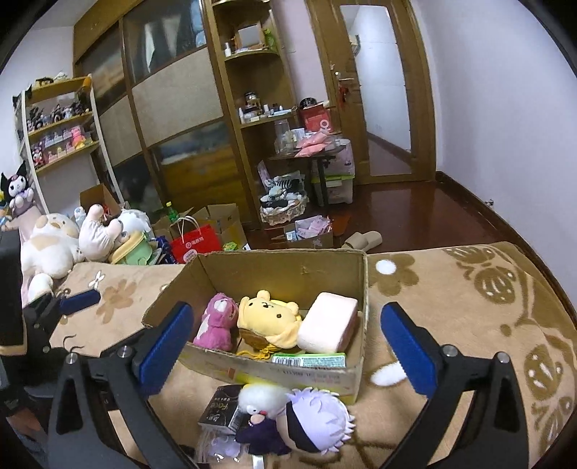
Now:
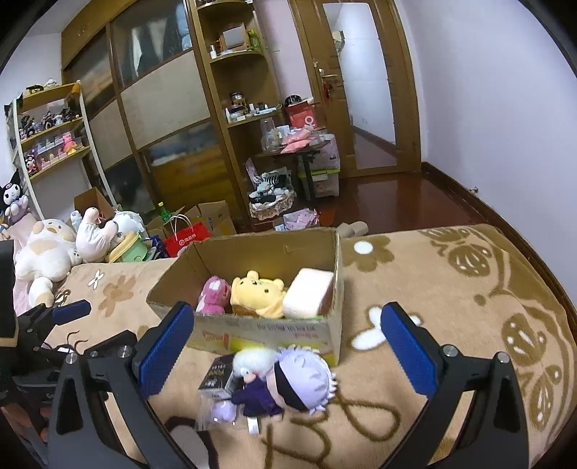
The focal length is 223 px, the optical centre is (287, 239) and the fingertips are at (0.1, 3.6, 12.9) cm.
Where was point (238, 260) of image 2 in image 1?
[248, 277]
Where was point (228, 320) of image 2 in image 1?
[234, 359]
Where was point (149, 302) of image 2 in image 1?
[145, 323]
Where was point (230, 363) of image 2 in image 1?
[235, 398]
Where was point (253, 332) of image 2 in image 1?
[264, 372]
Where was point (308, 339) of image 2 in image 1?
[328, 384]
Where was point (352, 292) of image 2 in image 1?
[373, 319]
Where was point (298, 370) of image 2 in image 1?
[313, 414]
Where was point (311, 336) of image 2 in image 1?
[332, 382]
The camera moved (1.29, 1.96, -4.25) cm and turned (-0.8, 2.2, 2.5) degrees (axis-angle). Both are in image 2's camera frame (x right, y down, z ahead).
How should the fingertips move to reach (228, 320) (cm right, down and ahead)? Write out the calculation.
Match in image 1: (234, 359)
Lens distortion: too large to triangulate
Estimated depth ≈ 20.5 cm
Right of the camera ≈ -5.9 cm
Down from the camera ≈ 7.9 cm
Offset = (right, down, depth) − fingertips = (-5.9, 7.9, 20.5) − (0.1, 3.6, 12.9) = (-6.0, 4.3, 7.6) cm
Would the fingertips close on that exact spot? no
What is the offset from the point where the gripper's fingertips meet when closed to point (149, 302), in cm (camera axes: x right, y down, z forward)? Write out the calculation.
Match in image 1: (145, 323)
Lens distortion: too large to triangulate
Estimated depth ≈ 24.8 cm
Right of the camera ≈ -18.5 cm
Down from the camera ≈ 8.3 cm
Offset = (right, down, depth) − fingertips = (-18.5, 8.3, 24.8) − (0.1, 3.6, 12.9) = (-18.6, 4.7, 11.9) cm
Would the fingertips close on that exact spot? no
